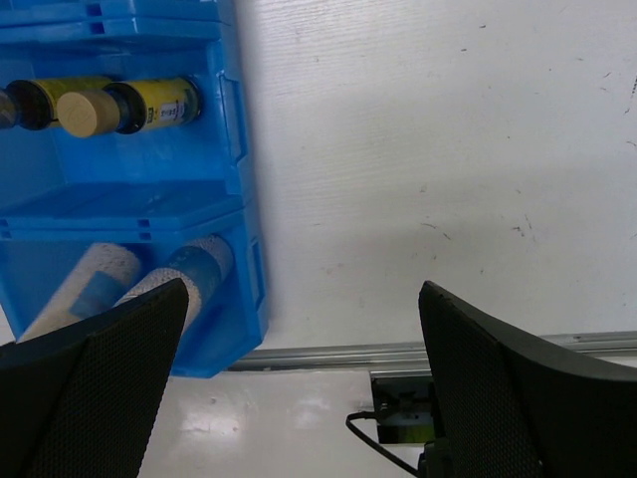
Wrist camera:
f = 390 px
The bottle near (126, 107) — how wide is it in reality in cm? Digits only.
=> 3.7
Distance of the glossy yellow label near (171, 102) relative to the bottle near (126, 107) in cm? Digits only.
=> 4.7
Looking at this photo, what's the depth of the blue three-compartment bin in cm? Digits only.
=> 38.7
